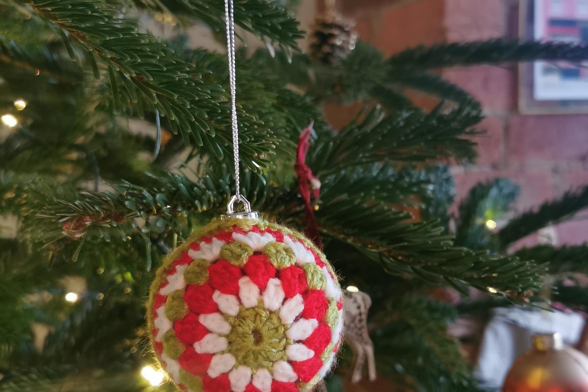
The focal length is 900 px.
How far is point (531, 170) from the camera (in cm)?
77.1
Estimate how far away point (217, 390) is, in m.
0.343
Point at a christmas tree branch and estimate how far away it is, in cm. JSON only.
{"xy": [503, 54], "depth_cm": 58.8}
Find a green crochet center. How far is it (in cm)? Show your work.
Location: (256, 338)
Opposite edges: (243, 305), (269, 369)
Size in pixels = sqrt((269 - 243)^2 + (369 - 305)^2) = 69 px
True size ≈ 2.6 cm
Distance from the camera = focal length * true size / size in pixels = 900 * 2.6 / 69 = 33.9 cm
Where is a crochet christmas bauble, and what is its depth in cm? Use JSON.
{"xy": [245, 316], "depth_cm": 33.9}
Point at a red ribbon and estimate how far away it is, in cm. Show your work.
Location: (308, 185)
Opposite edges: (302, 129), (321, 249)
Size in pixels = sqrt((321 - 302)^2 + (249 - 129)^2) = 121 px
True size ≈ 5.2 cm
Distance from the camera = focal length * true size / size in pixels = 900 * 5.2 / 121 = 38.7 cm
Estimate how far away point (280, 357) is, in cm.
34.3
